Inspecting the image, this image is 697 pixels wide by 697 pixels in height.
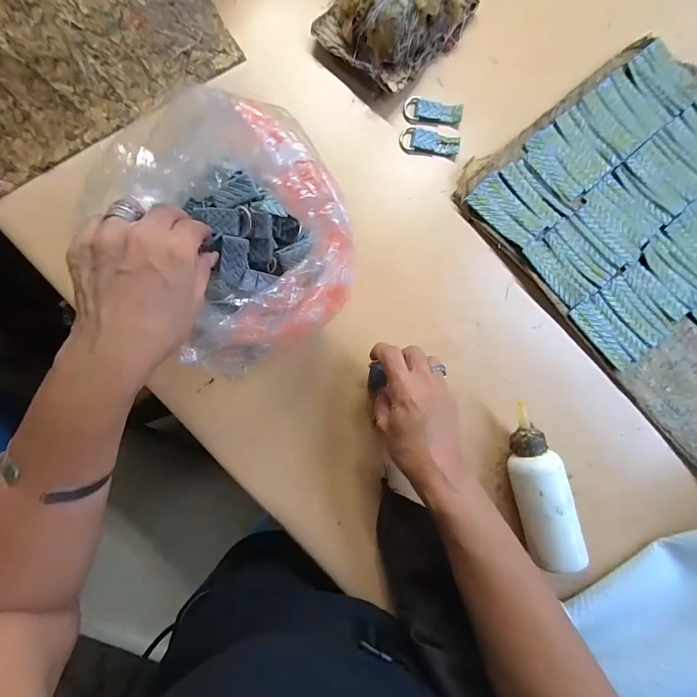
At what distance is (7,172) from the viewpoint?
34.4cm

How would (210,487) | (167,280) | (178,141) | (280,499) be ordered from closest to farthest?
(167,280) → (178,141) → (280,499) → (210,487)

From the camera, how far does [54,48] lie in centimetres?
32.9

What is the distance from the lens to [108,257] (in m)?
0.198

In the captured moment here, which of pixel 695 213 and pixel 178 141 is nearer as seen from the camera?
pixel 178 141

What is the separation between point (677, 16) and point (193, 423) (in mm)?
667

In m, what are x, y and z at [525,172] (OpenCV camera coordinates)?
(0.180, -0.179, 0.362)

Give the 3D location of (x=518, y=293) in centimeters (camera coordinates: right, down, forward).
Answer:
(17.2, -5.6, 35.9)

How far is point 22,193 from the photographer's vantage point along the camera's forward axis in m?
0.345

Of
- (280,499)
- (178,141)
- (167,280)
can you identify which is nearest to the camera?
(167,280)

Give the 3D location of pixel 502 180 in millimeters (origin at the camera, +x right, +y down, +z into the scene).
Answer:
(156, -170, 359)

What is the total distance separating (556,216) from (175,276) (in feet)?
1.176

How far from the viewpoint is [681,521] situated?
13.97 inches

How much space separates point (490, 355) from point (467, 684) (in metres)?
0.269

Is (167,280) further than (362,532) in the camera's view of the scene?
No

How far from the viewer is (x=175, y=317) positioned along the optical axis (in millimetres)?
215

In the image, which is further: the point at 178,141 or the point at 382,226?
the point at 382,226

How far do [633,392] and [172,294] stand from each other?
422 millimetres

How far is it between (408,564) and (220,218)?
13.12 inches

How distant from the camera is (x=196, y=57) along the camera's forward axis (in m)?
0.361

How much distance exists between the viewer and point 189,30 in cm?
35.6

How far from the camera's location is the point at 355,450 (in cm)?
34.5

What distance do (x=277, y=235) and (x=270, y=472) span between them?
0.221 m
